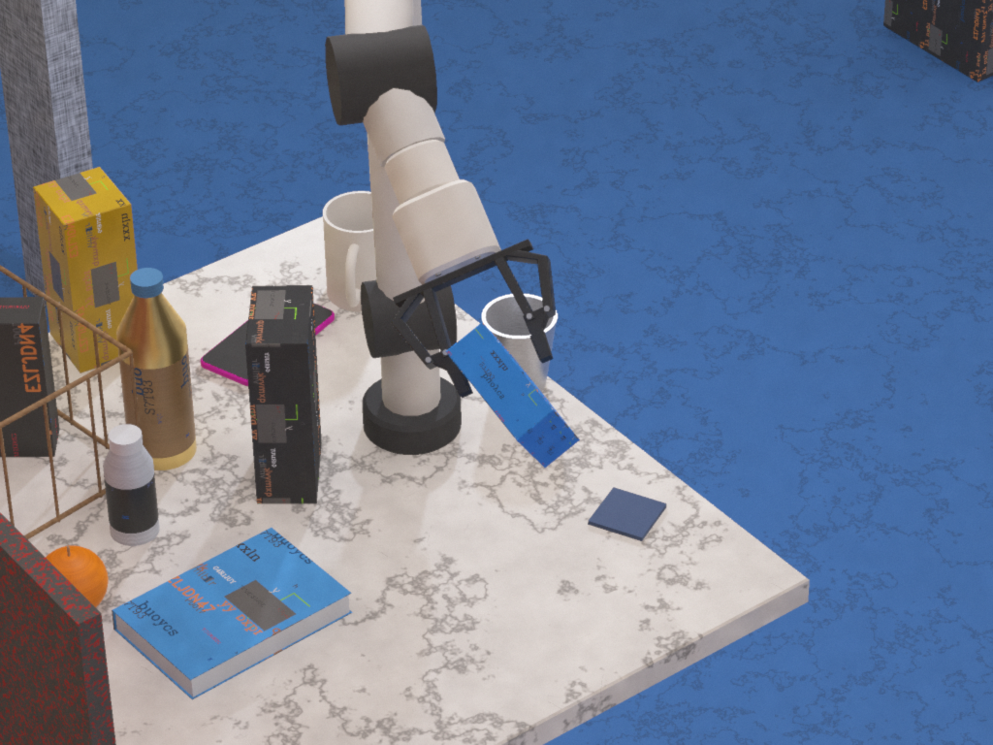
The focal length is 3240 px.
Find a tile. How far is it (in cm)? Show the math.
Location: (627, 514)
Opposite edges: (599, 505), (655, 522)
Size in the image = √((655 - 599)² + (522 - 505)²) = 59 px
Actual size ≈ 5.6 cm
Depth = focal length × actual size / size in the image = 3240 × 5.6 / 59 = 307.5 cm
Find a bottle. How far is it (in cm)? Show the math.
Location: (130, 488)
Opposite edges: (105, 487), (154, 482)
Size in the image = √((154 - 105)² + (487 - 482)²) = 49 px
Actual size ≈ 4.5 cm
Depth = focal length × actual size / size in the image = 3240 × 4.5 / 49 = 297.6 cm
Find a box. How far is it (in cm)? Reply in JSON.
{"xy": [85, 260], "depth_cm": 312.2}
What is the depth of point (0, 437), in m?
2.905
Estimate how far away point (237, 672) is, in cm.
284.2
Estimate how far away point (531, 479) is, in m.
3.054
